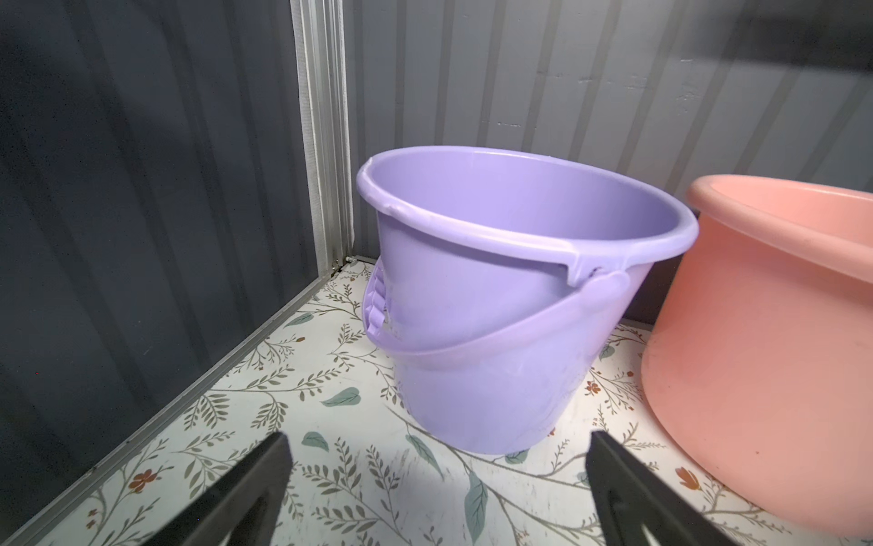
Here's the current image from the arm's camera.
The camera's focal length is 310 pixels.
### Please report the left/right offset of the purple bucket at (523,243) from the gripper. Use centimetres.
3.4 cm right.

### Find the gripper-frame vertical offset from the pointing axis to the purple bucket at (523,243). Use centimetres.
4.3 cm up.

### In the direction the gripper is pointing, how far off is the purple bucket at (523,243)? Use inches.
Approximately 2.0 in.

